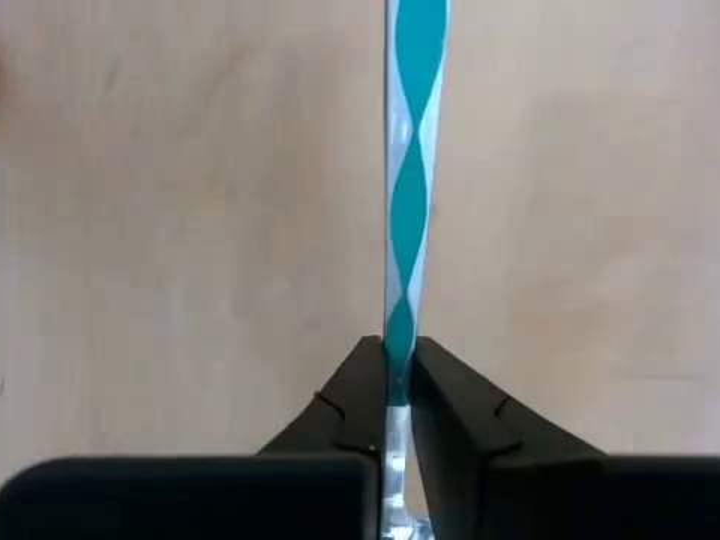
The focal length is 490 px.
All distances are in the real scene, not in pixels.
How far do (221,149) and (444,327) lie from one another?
92 mm

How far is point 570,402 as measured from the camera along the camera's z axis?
183mm

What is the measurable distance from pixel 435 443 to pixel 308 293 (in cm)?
8.6

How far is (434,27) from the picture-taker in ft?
0.251

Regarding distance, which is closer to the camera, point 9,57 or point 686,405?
point 9,57

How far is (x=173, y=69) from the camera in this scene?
13.3cm

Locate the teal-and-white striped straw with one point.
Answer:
[404,179]

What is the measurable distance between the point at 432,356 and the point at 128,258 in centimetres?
10.0

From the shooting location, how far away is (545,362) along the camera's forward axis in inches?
6.94

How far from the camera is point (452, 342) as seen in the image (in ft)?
0.553

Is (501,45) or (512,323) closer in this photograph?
(501,45)

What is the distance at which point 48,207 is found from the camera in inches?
5.37

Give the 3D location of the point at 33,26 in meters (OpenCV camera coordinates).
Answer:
(-0.086, -0.064, 0.125)

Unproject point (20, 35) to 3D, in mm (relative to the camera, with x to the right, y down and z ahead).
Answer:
(-89, -62, 125)

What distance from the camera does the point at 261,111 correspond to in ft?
0.457

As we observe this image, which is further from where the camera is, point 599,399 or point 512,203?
point 599,399

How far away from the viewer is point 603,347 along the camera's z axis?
179 mm

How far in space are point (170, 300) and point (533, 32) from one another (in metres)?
0.137
